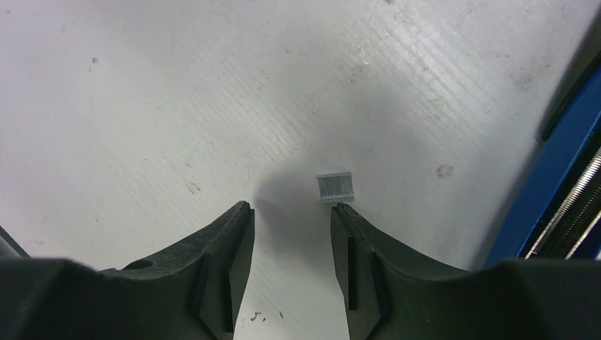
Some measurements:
Depth comparison of point (x=565, y=42) and point (x=144, y=234): the farther is point (x=144, y=234).
Looking at point (x=548, y=144) and point (x=177, y=197), the camera sits closer to point (x=548, y=144).
From where the picture was taken, point (x=209, y=265) is about 76 mm away.
From the viewpoint of this photo, point (x=153, y=313) is 52 mm away.
Relative to the camera, point (x=132, y=26) sits at a depth of 155 mm.
In the real scene, point (x=177, y=197) and point (x=548, y=144) are separated by 174 mm, point to point.
